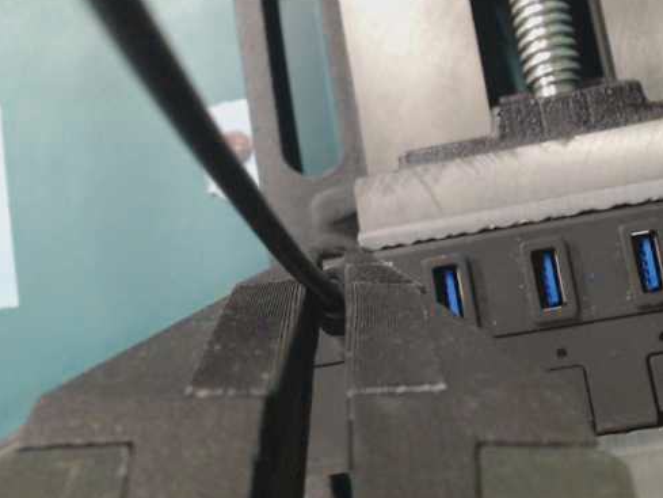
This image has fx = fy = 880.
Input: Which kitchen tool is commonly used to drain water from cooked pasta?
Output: A colander
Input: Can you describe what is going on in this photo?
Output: Two dark gripper fingers are closed around a black cable in front of a black device with blue-lined ports. The device sits against a metal clamp with a coiled or threaded metal part above it, and a teal surface fills the left background.
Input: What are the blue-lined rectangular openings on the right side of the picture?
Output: USB ports
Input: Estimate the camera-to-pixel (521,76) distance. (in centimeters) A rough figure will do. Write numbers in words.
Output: twenty-four centimetres
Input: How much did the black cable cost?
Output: The photo doesn't show what the cable cost, so I can't tell.
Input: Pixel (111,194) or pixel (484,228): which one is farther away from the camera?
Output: pixel (111,194)
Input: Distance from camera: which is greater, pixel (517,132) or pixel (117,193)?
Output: pixel (117,193)
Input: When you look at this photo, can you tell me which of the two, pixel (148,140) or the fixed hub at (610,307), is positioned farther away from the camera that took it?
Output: pixel (148,140)
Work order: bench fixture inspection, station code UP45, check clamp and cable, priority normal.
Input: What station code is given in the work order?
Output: The station code is UP45.
